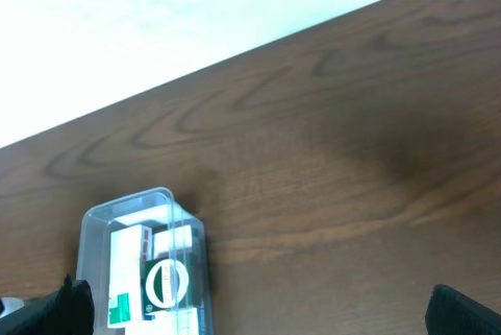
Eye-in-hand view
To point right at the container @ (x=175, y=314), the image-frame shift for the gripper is down.
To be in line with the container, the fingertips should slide 100 millimetres to the left.
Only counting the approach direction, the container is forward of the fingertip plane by 225 millimetres.
